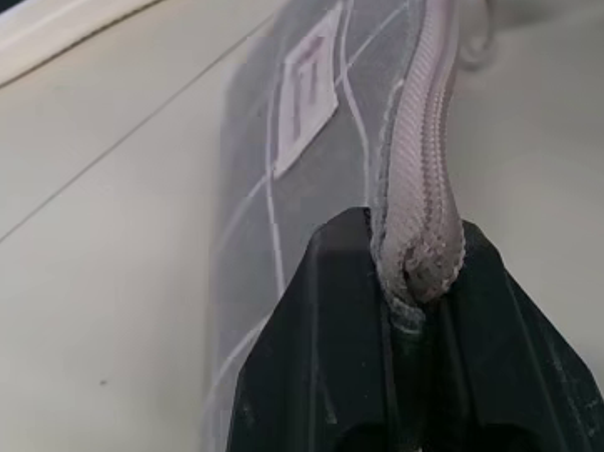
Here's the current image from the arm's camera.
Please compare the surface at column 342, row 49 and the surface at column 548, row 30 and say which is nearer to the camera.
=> The surface at column 342, row 49
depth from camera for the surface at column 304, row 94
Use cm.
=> Roughly 15.6 centimetres
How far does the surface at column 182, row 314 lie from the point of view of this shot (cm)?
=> Roughly 20.7 centimetres
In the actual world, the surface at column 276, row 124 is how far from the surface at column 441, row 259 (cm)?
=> Roughly 10.2 centimetres
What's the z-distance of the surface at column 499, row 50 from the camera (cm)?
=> Roughly 24.6 centimetres
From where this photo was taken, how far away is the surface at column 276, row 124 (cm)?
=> Roughly 16.7 centimetres
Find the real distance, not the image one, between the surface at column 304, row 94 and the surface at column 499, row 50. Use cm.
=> Roughly 12.3 centimetres
